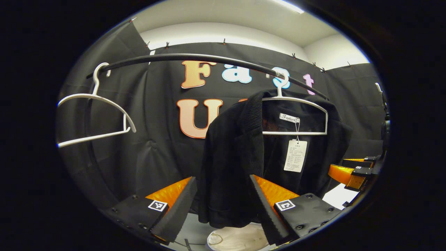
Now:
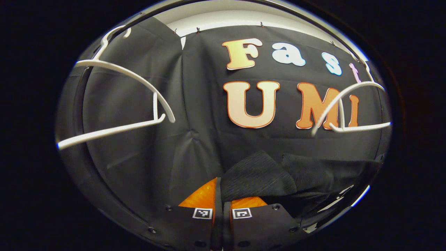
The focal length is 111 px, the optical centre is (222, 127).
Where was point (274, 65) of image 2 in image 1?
[221, 84]
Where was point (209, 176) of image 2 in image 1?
[168, 181]
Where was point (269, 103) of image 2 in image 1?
[213, 117]
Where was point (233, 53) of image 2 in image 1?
[189, 72]
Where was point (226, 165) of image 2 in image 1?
[182, 171]
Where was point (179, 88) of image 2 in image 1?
[142, 103]
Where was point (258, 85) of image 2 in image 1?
[205, 102]
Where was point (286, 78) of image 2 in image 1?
[230, 96]
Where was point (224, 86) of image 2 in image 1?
[178, 103]
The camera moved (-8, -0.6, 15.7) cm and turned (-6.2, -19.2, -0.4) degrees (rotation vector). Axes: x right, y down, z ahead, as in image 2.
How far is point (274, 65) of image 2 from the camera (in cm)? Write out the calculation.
Same point in image 1: (221, 84)
Lens distortion: too large to triangulate
Depth by eye ~ 56.0 cm
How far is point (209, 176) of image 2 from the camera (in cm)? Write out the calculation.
Same point in image 1: (168, 181)
Lens distortion: too large to triangulate
Depth by eye ~ 79.3 cm
